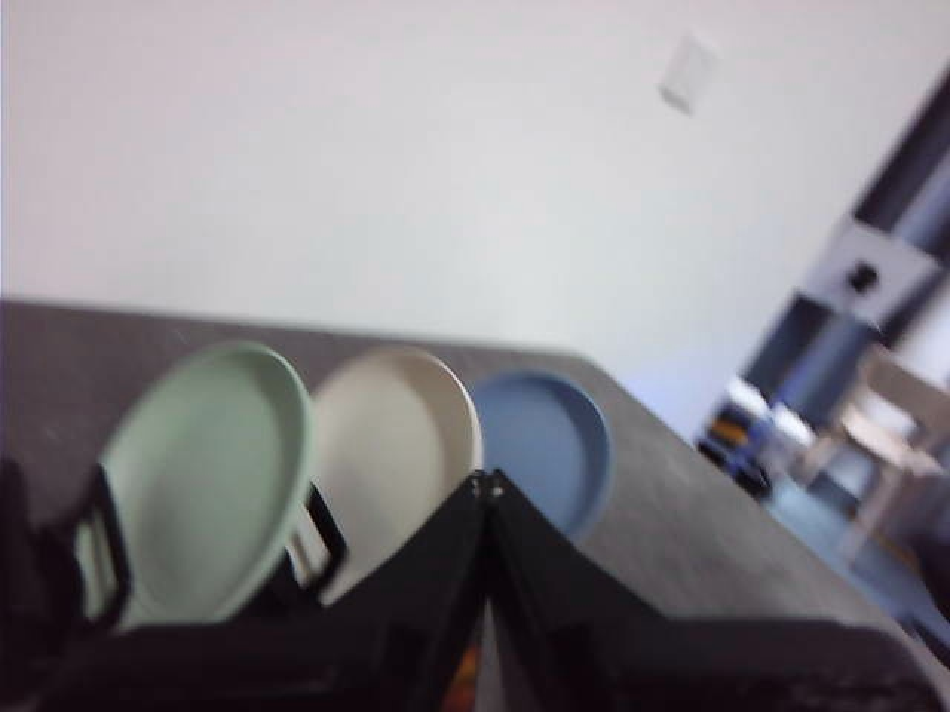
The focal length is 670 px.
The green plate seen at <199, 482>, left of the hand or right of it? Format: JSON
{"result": "left"}
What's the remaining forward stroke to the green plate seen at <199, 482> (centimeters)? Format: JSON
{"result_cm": 29.5}
